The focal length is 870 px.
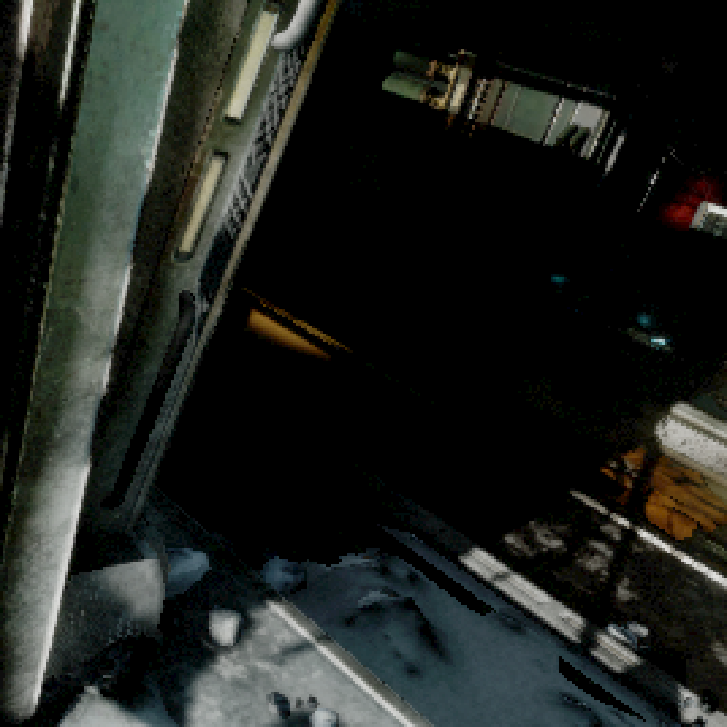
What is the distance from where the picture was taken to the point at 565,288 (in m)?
10.6

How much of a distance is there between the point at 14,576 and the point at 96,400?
1.25 ft

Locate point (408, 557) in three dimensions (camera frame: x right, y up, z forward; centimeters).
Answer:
(20, -93, 402)

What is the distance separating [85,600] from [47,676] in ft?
0.82

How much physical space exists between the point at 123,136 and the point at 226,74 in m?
0.19

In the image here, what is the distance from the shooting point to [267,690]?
212cm

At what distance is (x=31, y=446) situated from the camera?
4.81 feet

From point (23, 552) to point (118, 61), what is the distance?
2.79 ft

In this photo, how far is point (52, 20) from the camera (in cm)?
135

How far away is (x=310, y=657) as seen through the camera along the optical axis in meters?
2.32

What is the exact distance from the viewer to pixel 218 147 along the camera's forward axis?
1.49 m

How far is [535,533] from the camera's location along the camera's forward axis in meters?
4.90

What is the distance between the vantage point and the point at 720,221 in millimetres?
10211

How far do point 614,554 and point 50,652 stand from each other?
3.85 m

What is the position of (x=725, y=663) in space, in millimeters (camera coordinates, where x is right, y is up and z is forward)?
(1741, -1473, 4162)

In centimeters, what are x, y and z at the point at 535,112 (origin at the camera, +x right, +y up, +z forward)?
(179, 255, 1022)

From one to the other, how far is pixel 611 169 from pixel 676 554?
5.85 meters

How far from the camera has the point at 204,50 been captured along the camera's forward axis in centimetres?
145
